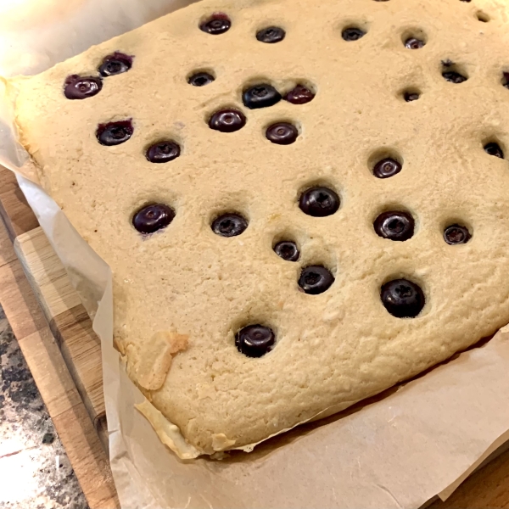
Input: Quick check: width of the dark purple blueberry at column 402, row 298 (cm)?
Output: 1.4
